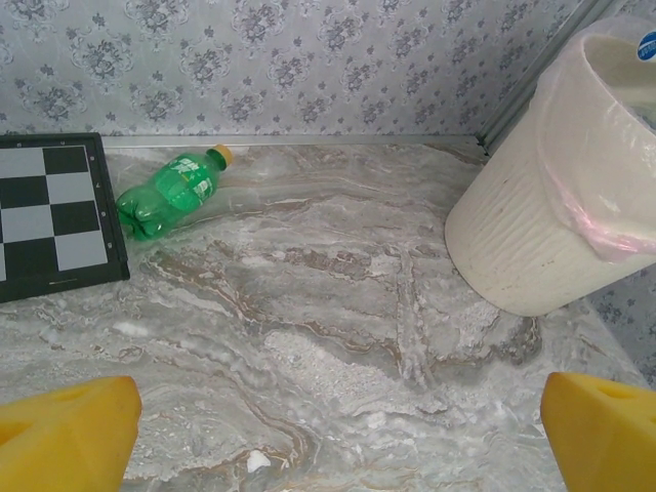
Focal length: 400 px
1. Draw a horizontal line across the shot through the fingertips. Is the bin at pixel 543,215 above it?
yes
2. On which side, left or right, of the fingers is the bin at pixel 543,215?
right
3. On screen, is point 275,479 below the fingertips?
yes
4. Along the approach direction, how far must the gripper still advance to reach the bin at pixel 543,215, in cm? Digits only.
36
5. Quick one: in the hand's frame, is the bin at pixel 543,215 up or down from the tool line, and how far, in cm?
down by 9
